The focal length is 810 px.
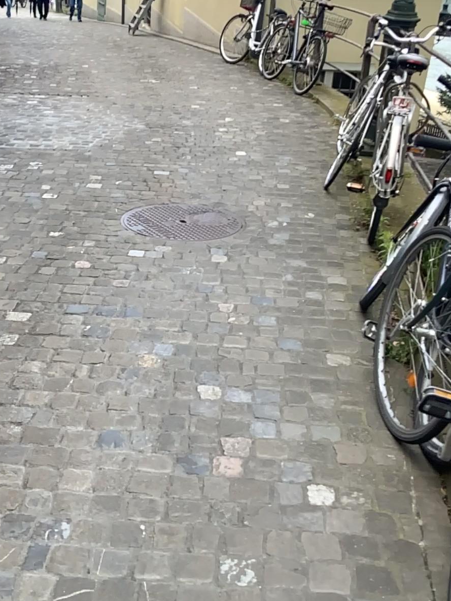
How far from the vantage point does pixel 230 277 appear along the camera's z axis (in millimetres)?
3823

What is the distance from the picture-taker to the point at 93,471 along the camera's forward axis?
2394 mm

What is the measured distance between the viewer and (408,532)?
2.23m

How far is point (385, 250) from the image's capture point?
13.3 feet

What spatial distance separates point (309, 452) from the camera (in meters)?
2.54

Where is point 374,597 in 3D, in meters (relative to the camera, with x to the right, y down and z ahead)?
(0.35, 0.70, 2.00)

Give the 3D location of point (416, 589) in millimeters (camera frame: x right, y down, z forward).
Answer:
(459, 695, 2039)

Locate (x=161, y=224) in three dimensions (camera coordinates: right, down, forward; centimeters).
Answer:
(-36, -43, 450)

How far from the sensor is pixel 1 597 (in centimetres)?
193

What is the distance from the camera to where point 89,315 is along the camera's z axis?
3339mm

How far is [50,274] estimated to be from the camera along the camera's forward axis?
3.72 meters

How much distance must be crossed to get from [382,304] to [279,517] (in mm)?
987

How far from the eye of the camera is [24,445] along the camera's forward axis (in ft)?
8.16

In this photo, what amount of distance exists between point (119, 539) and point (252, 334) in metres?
1.30
